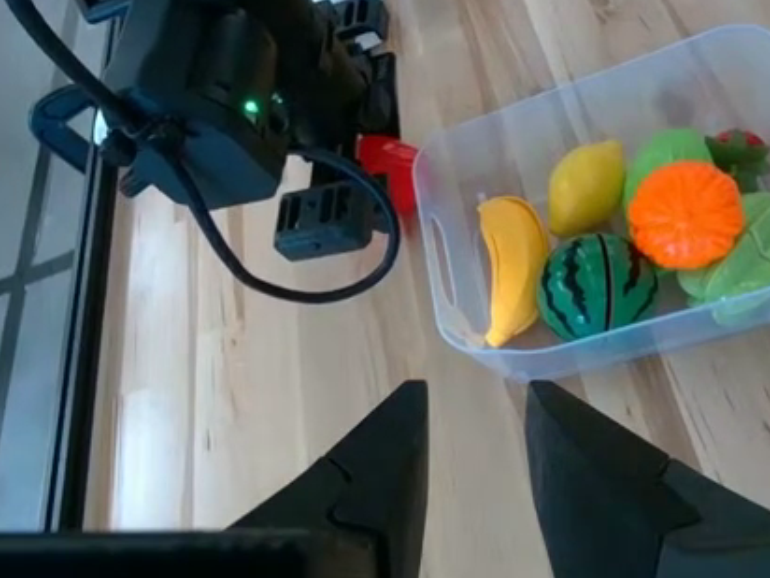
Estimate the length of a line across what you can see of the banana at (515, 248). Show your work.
Physical size ~ 7.9 cm
Endpoints: (512, 196), (520, 333)
Apparent size = sqrt((520 - 512)**2 + (333 - 196)**2) = 137 px
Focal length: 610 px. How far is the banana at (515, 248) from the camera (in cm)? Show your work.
Depth = focal length * physical size / apparent size = 610 * 7.9 / 137 = 35.2 cm
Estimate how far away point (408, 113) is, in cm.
48.3
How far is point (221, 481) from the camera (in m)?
0.390
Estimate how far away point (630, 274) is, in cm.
30.5
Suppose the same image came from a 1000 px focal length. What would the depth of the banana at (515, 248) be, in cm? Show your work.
Depth = focal length * physical size / apparent size = 1000 * 7.9 / 137 = 57.7 cm
